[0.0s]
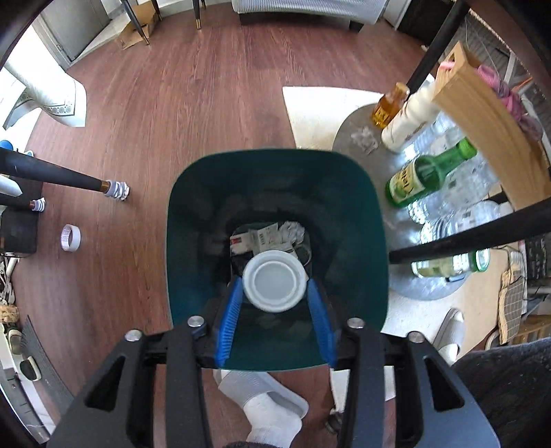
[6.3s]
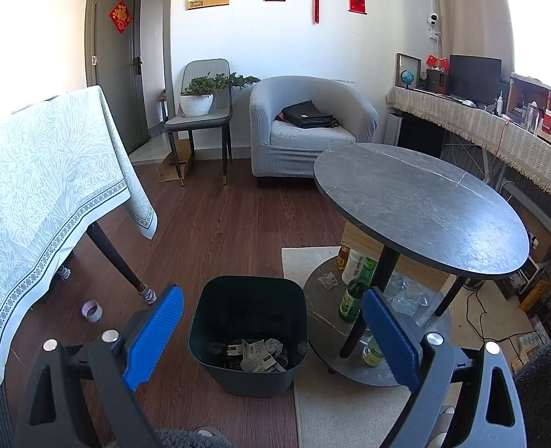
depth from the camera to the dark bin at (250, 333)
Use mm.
It's about 643 mm away.
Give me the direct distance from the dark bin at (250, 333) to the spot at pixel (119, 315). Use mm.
That's roughly 483 mm.
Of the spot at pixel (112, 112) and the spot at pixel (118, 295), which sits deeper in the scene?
I'd go with the spot at pixel (112, 112).
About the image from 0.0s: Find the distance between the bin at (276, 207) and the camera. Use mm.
Looks like 396 mm.
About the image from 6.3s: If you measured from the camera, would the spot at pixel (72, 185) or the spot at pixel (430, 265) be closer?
The spot at pixel (430, 265), I think.
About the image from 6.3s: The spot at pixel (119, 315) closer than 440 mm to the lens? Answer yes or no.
No
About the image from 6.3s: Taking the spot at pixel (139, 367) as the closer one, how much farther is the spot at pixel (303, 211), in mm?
1175 mm.
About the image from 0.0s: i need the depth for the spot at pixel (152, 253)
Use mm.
Depth: 456 mm.
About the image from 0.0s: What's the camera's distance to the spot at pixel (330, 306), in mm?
I'd estimate 89 mm.
